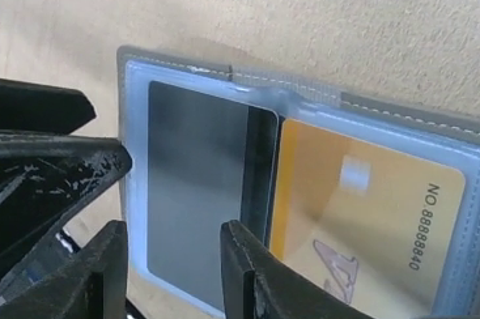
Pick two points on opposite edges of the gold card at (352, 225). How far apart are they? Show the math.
True size ≈ 5.3 cm
Edges: (273, 203), (448, 252)
Size in pixels = √((448 - 273)² + (252 - 203)²) = 182 px
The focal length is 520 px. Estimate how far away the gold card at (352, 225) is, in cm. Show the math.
Depth = focal length · true size / size in pixels = 520 · 5.3 / 182 = 15.1 cm
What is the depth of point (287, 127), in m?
0.16
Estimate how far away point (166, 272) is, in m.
0.22
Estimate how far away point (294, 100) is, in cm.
15.5
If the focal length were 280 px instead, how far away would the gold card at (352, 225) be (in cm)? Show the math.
Depth = focal length · true size / size in pixels = 280 · 5.3 / 182 = 8.2 cm
